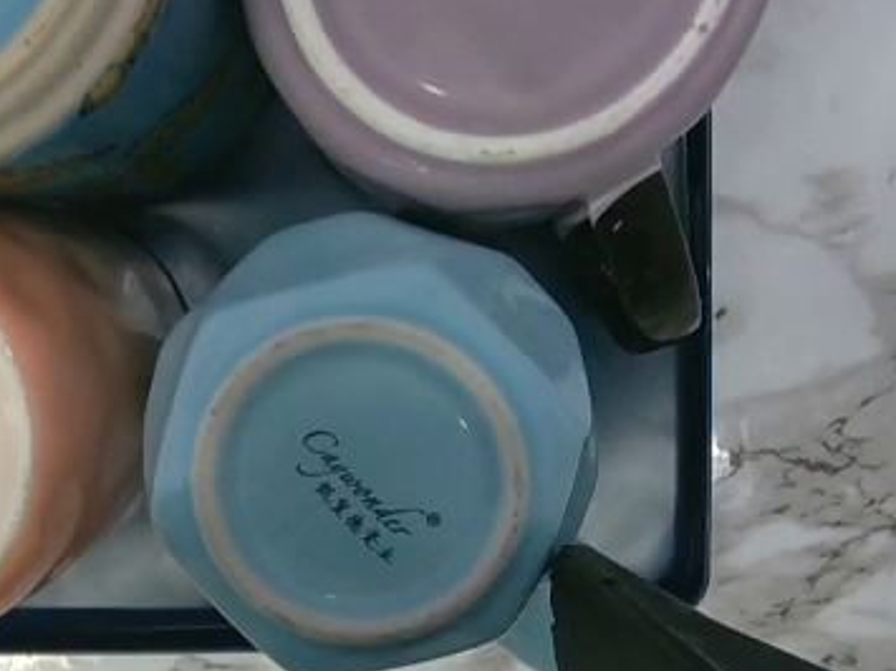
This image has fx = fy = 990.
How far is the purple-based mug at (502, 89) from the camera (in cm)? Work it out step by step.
Actual size ~ 6.8 cm
Edges: (278, 89), (720, 89)
Size in pixels = 720 - 278 = 442 px
Depth = focal length * actual size / size in pixels = 990 * 6.8 / 442 = 15.2 cm
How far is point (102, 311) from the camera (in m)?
0.194
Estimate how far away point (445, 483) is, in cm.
13.9
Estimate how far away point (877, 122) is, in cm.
22.4
